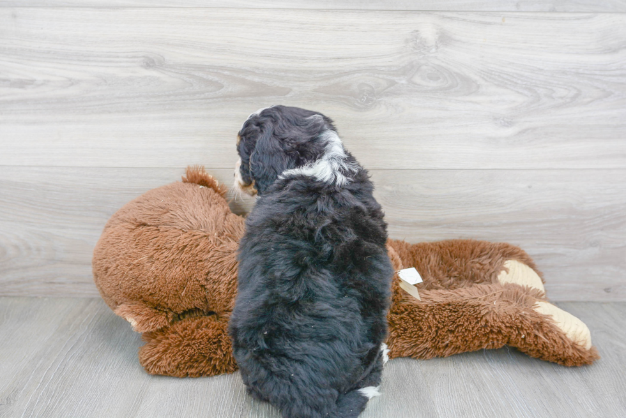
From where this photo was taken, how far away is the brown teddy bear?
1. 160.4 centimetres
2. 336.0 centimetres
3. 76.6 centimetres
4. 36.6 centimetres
3
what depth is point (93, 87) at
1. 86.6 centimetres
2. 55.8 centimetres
1
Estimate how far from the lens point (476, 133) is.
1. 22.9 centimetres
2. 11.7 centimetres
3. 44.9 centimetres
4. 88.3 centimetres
4
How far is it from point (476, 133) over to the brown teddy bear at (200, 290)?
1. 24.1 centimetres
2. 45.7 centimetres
2
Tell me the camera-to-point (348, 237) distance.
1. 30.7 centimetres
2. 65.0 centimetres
2
